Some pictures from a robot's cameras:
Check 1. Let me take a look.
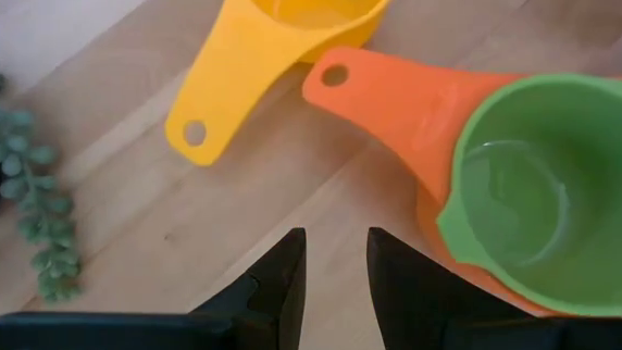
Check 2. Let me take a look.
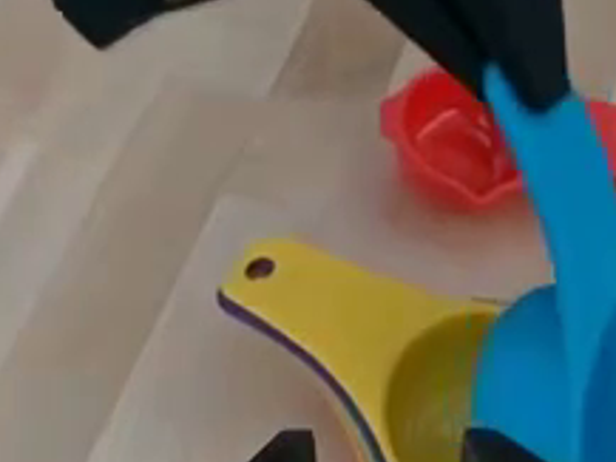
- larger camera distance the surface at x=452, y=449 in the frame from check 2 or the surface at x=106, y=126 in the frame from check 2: the surface at x=106, y=126 in the frame from check 2
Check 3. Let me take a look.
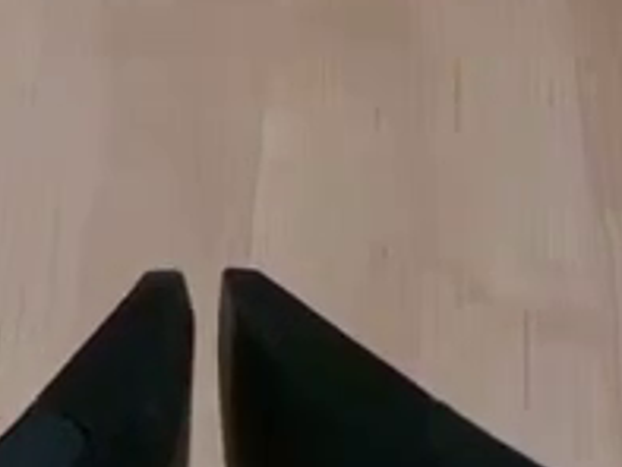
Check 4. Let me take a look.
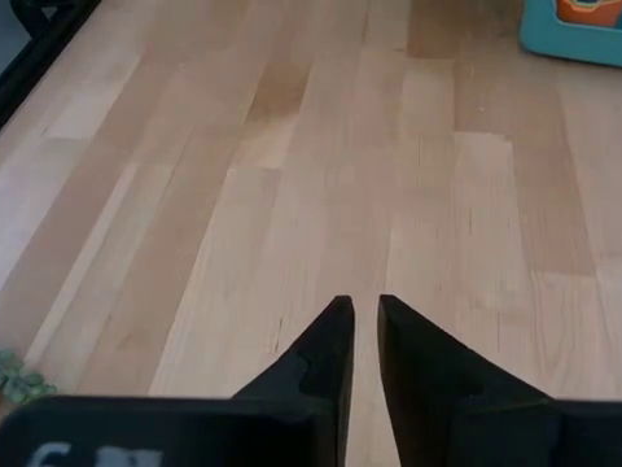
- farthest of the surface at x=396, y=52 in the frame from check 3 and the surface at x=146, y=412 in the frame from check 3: the surface at x=396, y=52 in the frame from check 3
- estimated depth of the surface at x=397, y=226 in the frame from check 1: 16.9 centimetres
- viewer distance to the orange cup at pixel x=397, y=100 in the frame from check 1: 13.0 centimetres
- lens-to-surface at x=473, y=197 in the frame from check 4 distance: 32.1 centimetres
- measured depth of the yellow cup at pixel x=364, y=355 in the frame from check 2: 28.2 centimetres
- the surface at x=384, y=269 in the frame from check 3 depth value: 29.6 centimetres
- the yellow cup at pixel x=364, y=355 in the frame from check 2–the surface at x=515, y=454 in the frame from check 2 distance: 18.6 centimetres
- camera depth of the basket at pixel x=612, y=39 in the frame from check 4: 34.7 centimetres
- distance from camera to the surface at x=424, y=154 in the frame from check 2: 37.2 centimetres
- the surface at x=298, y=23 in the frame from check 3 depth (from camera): 33.3 centimetres
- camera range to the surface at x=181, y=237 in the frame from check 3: 29.3 centimetres
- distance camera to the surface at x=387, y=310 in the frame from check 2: 29.1 centimetres
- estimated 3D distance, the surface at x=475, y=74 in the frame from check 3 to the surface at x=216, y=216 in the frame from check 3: 9.5 centimetres
